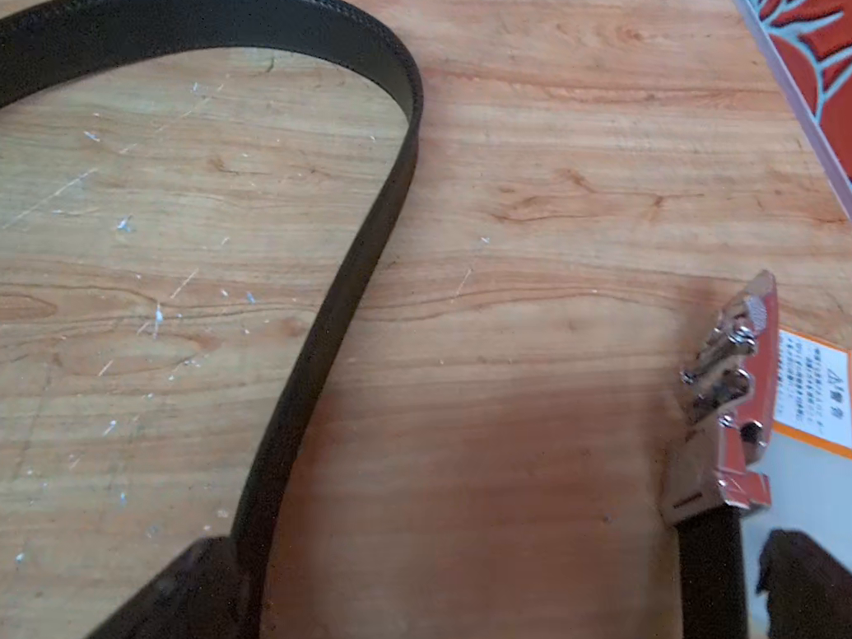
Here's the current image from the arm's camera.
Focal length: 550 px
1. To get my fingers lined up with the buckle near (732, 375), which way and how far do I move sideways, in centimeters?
right 7
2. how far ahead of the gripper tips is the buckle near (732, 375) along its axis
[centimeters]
8
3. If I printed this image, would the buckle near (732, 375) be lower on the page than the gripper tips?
no
